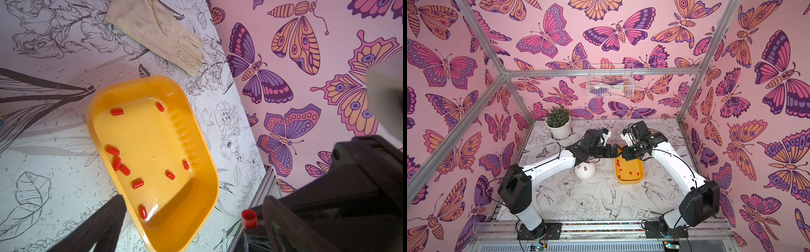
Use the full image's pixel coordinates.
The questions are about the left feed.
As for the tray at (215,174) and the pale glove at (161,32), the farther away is the pale glove.
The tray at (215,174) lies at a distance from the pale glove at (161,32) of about 332 mm.
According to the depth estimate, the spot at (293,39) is 444 mm from the camera.
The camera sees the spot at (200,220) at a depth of 242 mm.
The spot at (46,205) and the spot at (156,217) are 152 mm apart.
